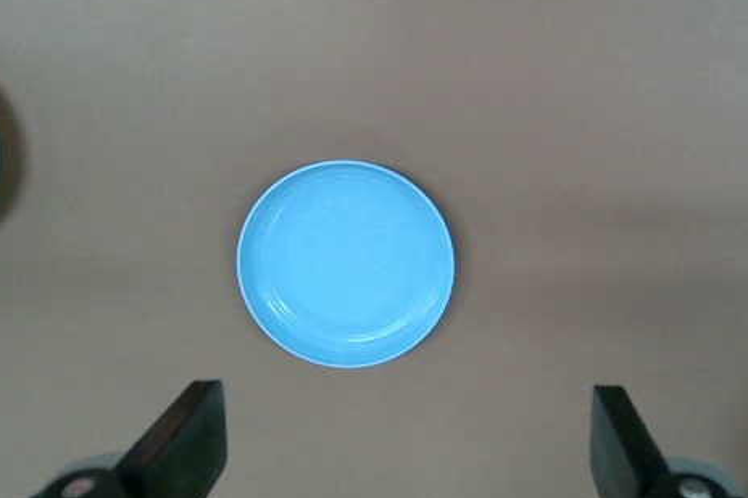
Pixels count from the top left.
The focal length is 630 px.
Wider than 300 mm? I mean the blue plate.
Answer:
No
what depth is the blue plate at
Answer in a sentence.
Answer:
It's about 592 mm away.
